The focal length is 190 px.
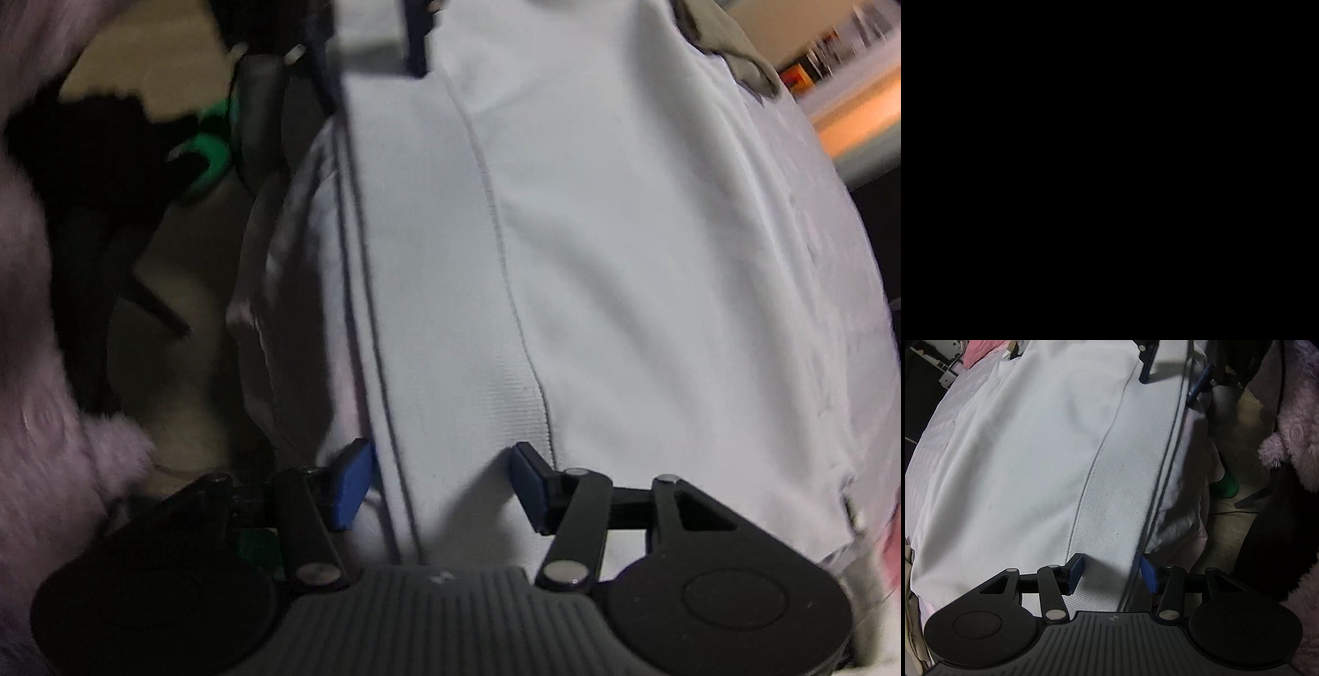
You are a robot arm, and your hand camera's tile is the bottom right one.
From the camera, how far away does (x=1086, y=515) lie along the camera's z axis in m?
0.141

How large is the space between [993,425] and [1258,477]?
2.257 ft

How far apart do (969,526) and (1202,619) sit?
10.95 inches

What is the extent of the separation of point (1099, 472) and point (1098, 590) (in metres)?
0.089

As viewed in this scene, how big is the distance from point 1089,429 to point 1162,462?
0.094 metres

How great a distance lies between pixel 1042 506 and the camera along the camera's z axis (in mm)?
186

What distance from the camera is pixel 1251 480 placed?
0.476 meters

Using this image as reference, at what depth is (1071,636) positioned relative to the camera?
50mm

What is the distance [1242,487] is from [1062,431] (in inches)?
20.87

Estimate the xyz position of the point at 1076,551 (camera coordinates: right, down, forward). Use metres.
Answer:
(-0.027, 0.029, 0.138)

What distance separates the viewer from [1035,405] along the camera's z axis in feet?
0.742

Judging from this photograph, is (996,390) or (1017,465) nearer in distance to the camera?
(1017,465)

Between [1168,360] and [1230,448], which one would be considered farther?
[1230,448]

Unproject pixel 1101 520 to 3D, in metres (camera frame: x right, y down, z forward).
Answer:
(-0.008, 0.007, 0.140)

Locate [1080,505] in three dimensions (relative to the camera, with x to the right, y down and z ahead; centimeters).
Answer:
(-2.3, -0.5, 14.2)

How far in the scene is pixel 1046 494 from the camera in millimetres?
187

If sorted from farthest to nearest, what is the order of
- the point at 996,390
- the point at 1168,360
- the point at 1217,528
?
1. the point at 1217,528
2. the point at 996,390
3. the point at 1168,360

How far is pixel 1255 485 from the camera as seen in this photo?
46.7 cm

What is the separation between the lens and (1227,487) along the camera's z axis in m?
0.454

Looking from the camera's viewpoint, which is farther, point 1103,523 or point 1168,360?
point 1168,360

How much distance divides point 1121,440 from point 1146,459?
0.096 feet

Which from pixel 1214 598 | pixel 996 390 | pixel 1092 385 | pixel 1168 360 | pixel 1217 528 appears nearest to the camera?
pixel 1214 598

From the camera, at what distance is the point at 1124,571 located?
0.128m
